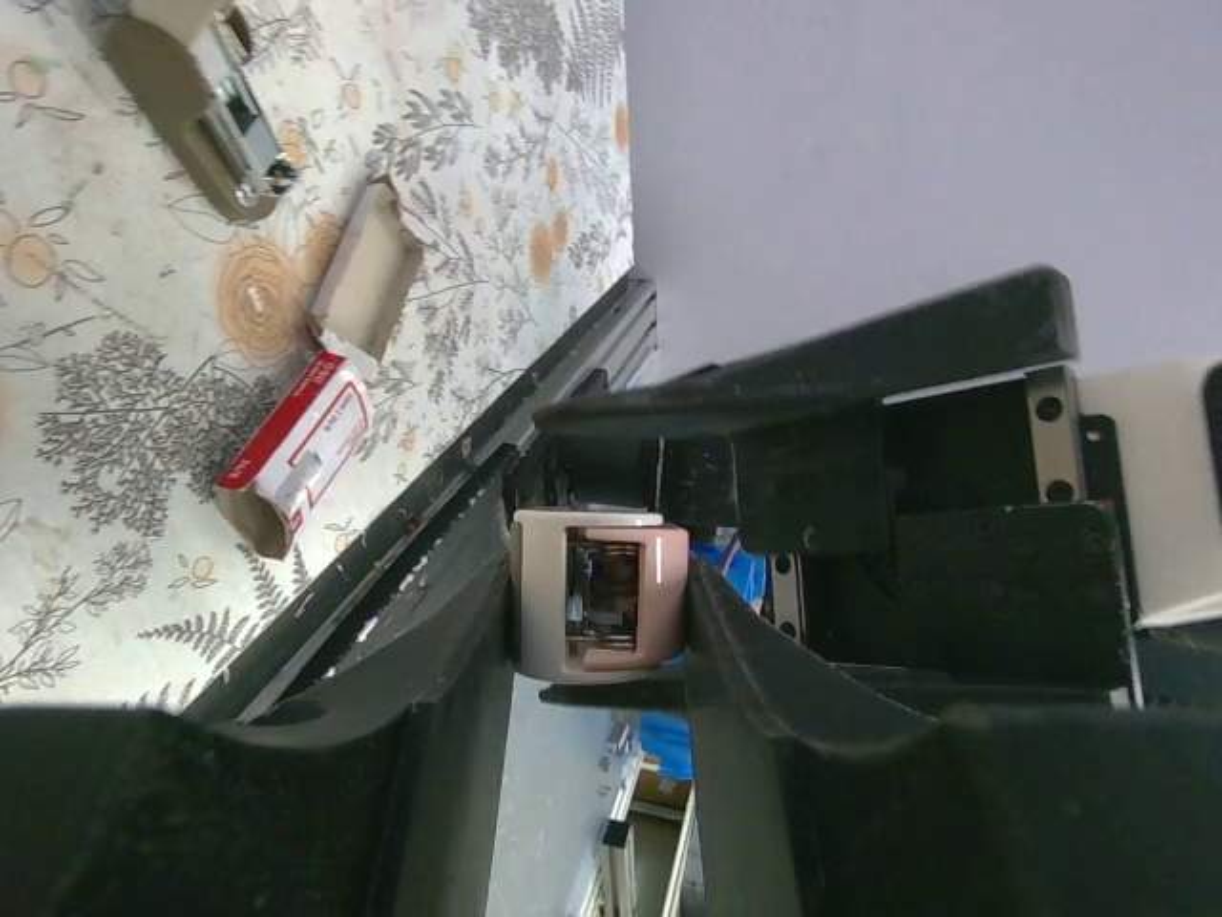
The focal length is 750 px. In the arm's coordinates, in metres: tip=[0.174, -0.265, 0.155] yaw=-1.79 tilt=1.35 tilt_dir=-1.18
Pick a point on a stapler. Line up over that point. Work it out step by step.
Stapler: at (180, 52)
Going straight down, the gripper lands at: (41, 497)
Offset right in the picture ≈ 0.040 m
Offset up in the picture ≈ 0.108 m
Picture right, in the arm's axes = (cos(yaw), sin(yaw)) = (cos(-1.79), sin(-1.79)) = (-0.217, -0.976)
Picture up, in the arm's axes = (-sin(yaw), cos(yaw)) = (0.976, -0.217)
Move = offset right × picture right + offset up × picture up = 0.040 × (-0.217, -0.976) + 0.108 × (0.976, -0.217) = (0.097, -0.062) m
Target = tip + move = (0.174, -0.265) + (0.097, -0.062) = (0.271, -0.327) m
Length of the move = √(0.097² + (-0.062)²) = 0.115 m
Already lined up (within 0.02 m)? 0.115 ≥ 0.02, so no
